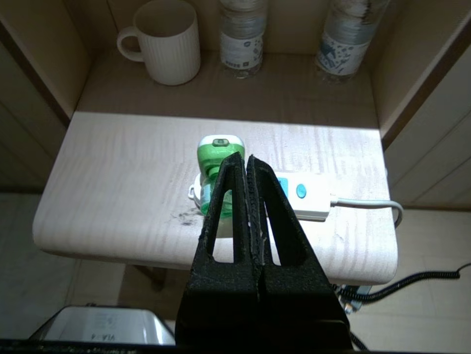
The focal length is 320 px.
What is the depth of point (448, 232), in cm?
126.1
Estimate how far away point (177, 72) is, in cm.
50.8
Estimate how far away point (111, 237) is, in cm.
42.4
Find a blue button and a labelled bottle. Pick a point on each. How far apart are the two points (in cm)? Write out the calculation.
Blue button: pixel (300, 190), depth ≈ 40.9 cm
Labelled bottle: pixel (354, 15), depth ≈ 42.7 cm
Gap across the image ≈ 24.9 cm
Depth gap = 42.7 − 40.9 = 1.8 cm
Straight-line distance = √(gap across the image² + depth gap²) = √(24.9² + 1.8²) = 25.0 cm
